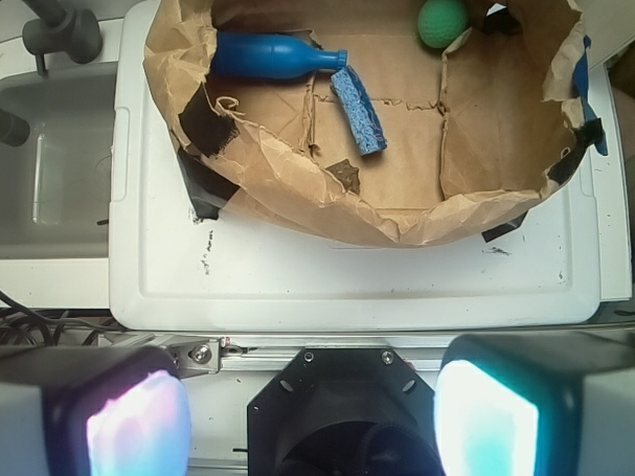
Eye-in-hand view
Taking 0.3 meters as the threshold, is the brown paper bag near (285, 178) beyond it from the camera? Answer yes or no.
No
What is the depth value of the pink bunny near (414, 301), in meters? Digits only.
Not visible
